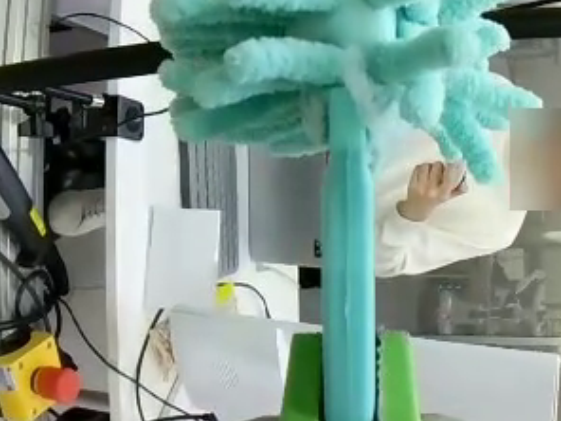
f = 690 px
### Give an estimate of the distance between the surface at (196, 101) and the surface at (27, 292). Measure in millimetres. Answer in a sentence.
In the real scene, the surface at (196, 101) and the surface at (27, 292) are separated by 683 mm, point to point.

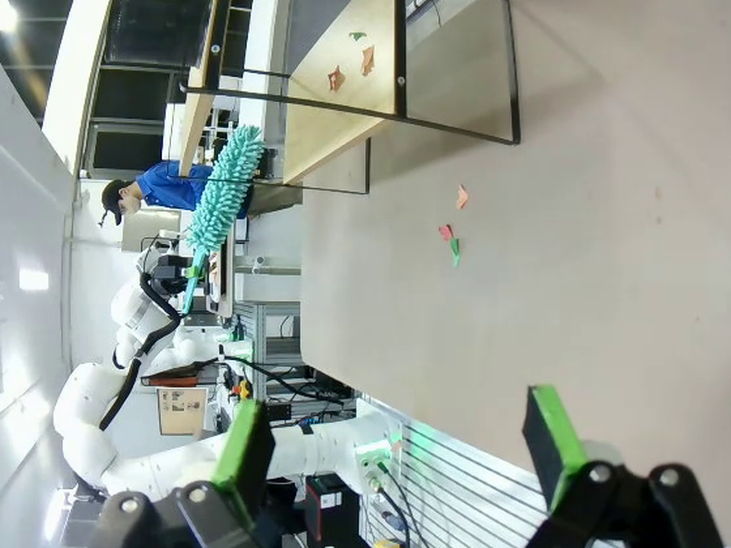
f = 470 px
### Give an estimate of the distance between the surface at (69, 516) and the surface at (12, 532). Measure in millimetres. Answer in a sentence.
In the real scene, the surface at (69, 516) and the surface at (12, 532) are separated by 1439 mm, point to point.

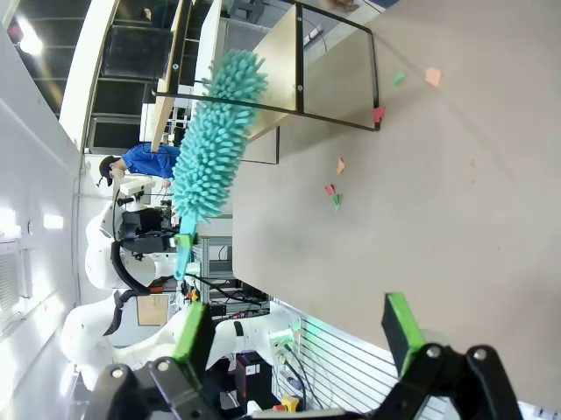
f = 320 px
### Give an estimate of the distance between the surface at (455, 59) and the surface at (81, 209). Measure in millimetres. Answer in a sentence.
In the real scene, the surface at (455, 59) and the surface at (81, 209) are separated by 5748 mm, point to point.

